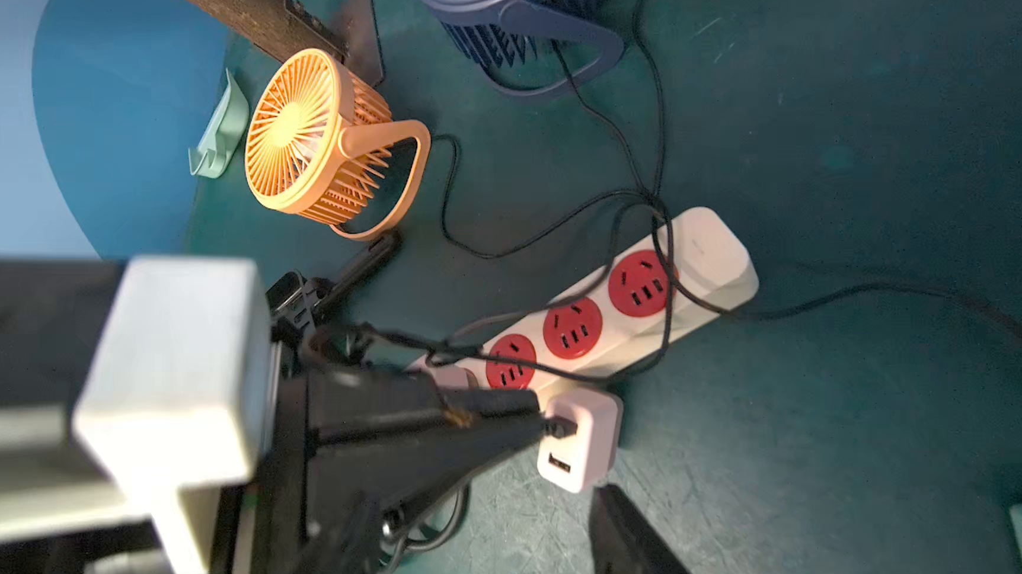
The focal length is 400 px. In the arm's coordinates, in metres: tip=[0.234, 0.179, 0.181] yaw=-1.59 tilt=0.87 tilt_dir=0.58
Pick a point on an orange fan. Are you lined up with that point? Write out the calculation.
Orange fan: at (325, 134)
Going straight down, the gripper lands at: (644, 443)
Offset right in the picture ≈ -0.198 m
Offset up in the picture ≈ 0.207 m
Picture right, in the arm's axes = (cos(yaw), sin(yaw)) = (cos(-1.59), sin(-1.59)) = (-0.019, -1.000)
Picture up, in the arm's axes = (-sin(yaw), cos(yaw)) = (1.000, -0.019)
Move = offset right × picture right + offset up × picture up = -0.198 × (-0.019, -1.000) + 0.207 × (1.000, -0.019) = (0.211, 0.194) m
New position = tip + move = (0.234, 0.179) + (0.211, 0.194) = (0.445, 0.373) m
Distance to move = √(0.211² + 0.194²) = 0.287 m
Lined up (within 0.02 m)? 0.287 ≥ 0.02, so no
